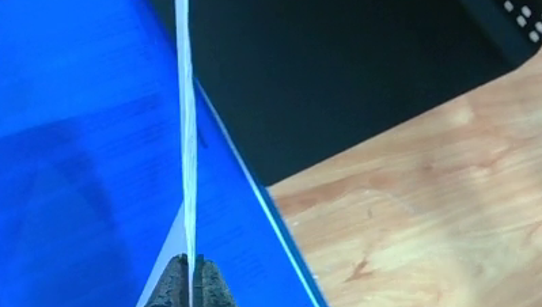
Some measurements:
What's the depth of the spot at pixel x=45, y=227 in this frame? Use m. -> Approx. 0.354 m.
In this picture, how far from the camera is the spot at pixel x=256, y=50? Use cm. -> Approx. 45.6 cm.
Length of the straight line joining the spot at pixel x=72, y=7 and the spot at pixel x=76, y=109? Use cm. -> Approx. 7.7 cm.
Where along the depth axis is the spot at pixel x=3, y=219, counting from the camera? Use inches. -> Approx. 13.6 in.
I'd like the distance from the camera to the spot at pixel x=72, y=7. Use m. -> Approx. 0.410 m.
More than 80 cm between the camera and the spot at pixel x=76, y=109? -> No.
